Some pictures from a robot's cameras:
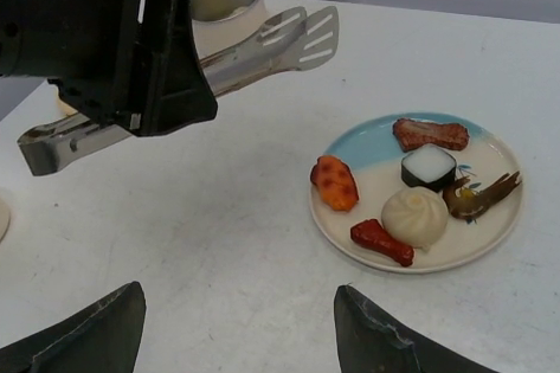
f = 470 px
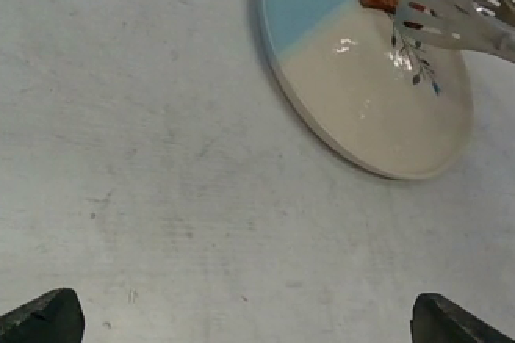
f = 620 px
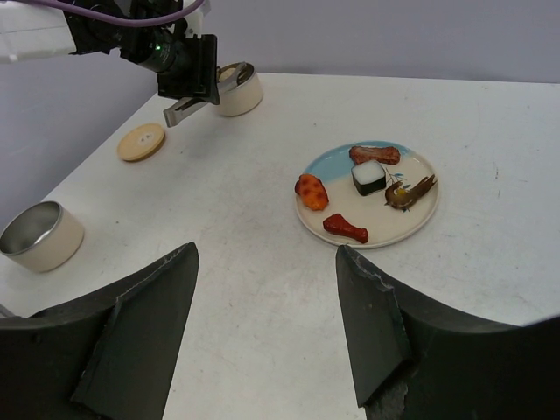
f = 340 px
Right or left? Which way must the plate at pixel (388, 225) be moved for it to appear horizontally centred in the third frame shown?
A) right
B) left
B

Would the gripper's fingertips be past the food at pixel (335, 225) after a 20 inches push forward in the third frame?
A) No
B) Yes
B

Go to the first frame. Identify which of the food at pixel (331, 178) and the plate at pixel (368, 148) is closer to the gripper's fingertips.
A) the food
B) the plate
A

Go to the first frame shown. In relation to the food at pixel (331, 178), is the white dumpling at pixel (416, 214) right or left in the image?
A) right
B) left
A

